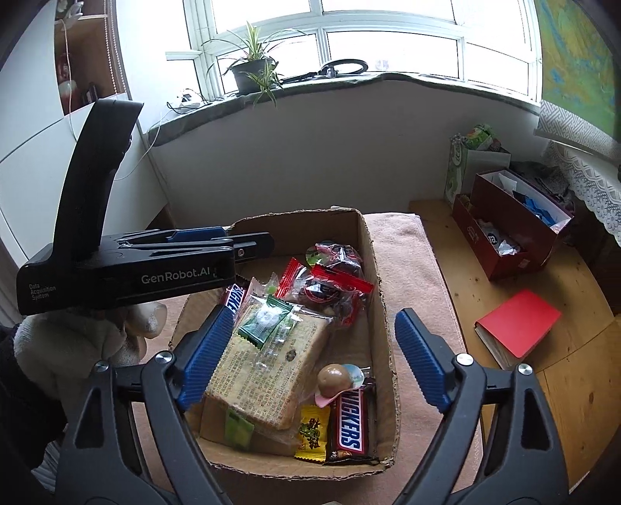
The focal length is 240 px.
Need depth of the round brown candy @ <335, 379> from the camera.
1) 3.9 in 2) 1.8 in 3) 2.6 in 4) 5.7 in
4) 5.7 in
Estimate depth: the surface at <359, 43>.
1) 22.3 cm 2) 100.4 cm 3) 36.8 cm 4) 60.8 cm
2) 100.4 cm
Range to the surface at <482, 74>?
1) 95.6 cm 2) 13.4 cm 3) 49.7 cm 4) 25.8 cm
1) 95.6 cm
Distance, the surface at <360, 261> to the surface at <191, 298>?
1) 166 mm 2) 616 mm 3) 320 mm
1) 166 mm
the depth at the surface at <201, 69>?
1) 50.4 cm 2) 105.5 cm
2) 105.5 cm
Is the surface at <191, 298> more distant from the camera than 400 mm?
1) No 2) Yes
1) No
